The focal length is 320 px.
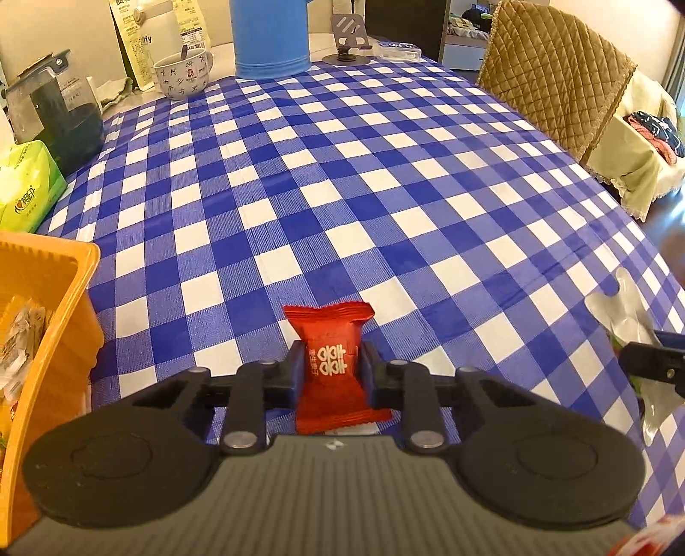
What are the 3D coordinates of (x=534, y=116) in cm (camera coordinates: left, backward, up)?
(-54.6, -67.4, 42.1)

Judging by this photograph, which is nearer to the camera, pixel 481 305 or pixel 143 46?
pixel 481 305

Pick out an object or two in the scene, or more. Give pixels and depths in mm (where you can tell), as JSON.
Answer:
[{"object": "red snack", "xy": [331, 364], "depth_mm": 141}, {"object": "orange bin", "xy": [51, 300]}]

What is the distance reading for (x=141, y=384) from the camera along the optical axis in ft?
0.53

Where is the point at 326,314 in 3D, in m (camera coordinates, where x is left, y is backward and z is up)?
(0.004, -0.154, -0.021)

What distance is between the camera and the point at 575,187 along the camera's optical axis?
0.944 ft

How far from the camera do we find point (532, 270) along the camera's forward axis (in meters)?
0.21

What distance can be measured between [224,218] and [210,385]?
0.575ft

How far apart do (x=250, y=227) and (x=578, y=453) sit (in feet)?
0.77

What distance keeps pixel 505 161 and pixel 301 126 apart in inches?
9.02

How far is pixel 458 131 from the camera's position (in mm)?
334

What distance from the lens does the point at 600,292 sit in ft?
0.66

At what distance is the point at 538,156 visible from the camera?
318 millimetres

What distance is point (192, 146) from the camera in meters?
0.31

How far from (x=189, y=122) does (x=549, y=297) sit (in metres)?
0.43

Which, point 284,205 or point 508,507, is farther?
point 284,205

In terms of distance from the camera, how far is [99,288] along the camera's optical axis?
19.9 centimetres

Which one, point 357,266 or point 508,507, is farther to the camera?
point 357,266
